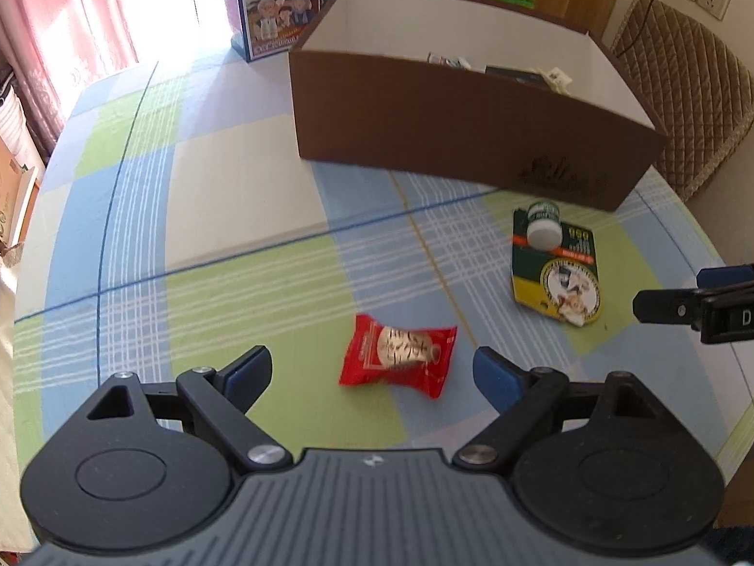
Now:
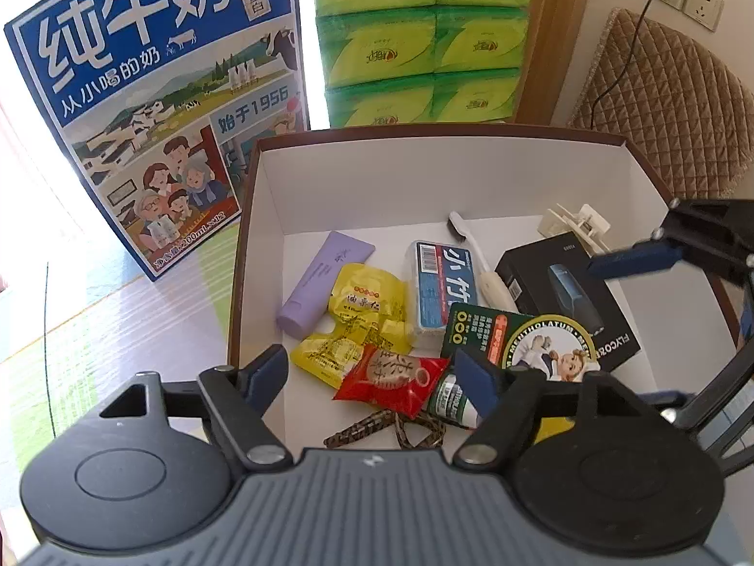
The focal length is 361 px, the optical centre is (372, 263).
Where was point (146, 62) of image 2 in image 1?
out of view
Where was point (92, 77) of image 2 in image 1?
out of view
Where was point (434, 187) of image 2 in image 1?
[449, 33]
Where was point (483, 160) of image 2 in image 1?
[481, 21]
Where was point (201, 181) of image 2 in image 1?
[302, 6]
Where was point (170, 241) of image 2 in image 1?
[270, 38]
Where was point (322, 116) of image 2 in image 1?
hidden
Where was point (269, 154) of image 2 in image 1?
out of view
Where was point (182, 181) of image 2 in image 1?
[291, 1]
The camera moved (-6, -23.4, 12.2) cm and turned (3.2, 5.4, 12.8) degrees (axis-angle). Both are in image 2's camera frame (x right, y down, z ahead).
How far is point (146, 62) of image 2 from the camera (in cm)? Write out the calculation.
In image 1: out of view, so can't triangulate
Estimated depth ≈ 18.7 cm
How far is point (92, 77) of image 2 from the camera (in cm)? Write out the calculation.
In image 1: out of view, so can't triangulate
Estimated depth ≈ 16.0 cm
